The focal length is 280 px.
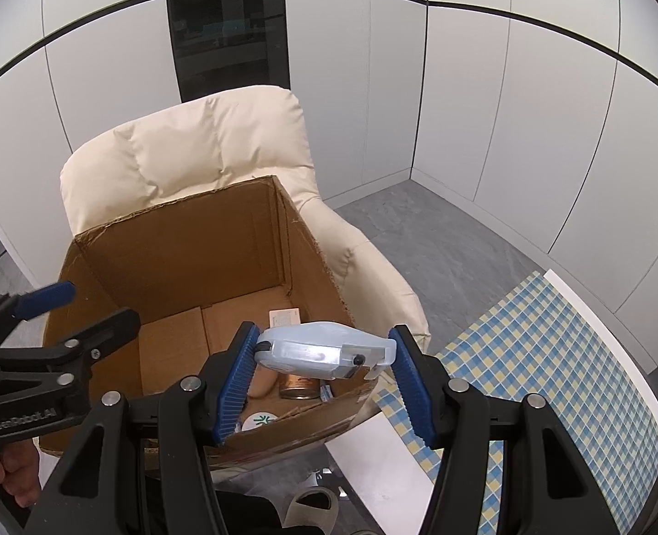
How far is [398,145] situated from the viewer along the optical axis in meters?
1.339

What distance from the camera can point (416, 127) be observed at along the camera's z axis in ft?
4.392

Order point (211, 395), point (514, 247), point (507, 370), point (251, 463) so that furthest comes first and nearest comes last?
point (514, 247) → point (507, 370) → point (251, 463) → point (211, 395)

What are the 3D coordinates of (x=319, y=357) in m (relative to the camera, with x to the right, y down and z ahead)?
(-0.003, 0.032, 0.098)

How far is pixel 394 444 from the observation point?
280 millimetres

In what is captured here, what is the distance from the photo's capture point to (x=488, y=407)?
0.065 m

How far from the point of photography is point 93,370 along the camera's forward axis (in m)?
0.234

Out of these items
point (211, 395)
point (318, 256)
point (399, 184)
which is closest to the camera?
point (211, 395)

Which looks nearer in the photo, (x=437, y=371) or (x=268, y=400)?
(x=437, y=371)

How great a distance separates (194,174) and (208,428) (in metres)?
0.519

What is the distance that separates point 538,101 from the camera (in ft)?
2.393

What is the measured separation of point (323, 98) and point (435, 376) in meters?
1.082

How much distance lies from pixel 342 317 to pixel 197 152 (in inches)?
16.87

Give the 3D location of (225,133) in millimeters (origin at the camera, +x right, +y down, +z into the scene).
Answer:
(-194, -253, 465)

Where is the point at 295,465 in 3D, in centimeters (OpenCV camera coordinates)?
(-8.7, 54.1, 62.7)

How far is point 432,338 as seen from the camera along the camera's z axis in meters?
0.887

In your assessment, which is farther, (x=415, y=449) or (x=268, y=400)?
(x=268, y=400)

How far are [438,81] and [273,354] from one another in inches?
56.96

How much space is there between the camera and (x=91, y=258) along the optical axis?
284 millimetres

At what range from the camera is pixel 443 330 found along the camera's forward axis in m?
0.907

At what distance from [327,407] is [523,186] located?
50.07 inches

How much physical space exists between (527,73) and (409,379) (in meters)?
1.253

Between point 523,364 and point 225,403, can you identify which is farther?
point 523,364
